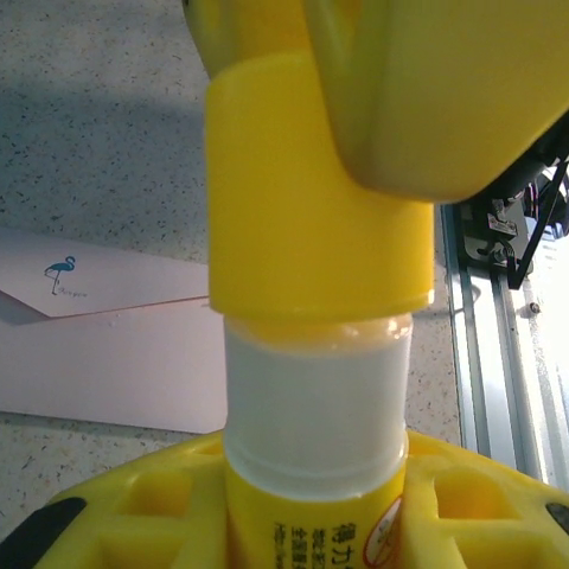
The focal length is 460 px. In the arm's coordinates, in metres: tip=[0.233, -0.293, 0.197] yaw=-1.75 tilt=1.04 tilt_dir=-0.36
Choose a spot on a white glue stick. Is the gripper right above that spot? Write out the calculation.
White glue stick: pixel (317, 409)
Spot straight below the gripper: (312, 453)
Error right in the picture ≈ -0.012 m
Error up in the picture ≈ -0.003 m
Picture right, in the arm's axes = (cos(yaw), sin(yaw)) = (cos(-1.75), sin(-1.75)) = (-0.178, -0.984)
Picture up, in the arm's axes = (-sin(yaw), cos(yaw)) = (0.984, -0.178)
Move = error right * picture right + error up * picture up = -0.012 * (-0.178, -0.984) + (-0.003) * (0.984, -0.178) = (-0.001, 0.012) m
Goal = tip + move = (0.233, -0.293) + (-0.001, 0.012) = (0.232, -0.281) m
Distance to move = sqrt((-0.001)^2 + 0.012^2) = 0.012 m
Lined up (within 0.02 m)? 0.012 < 0.02, so yes
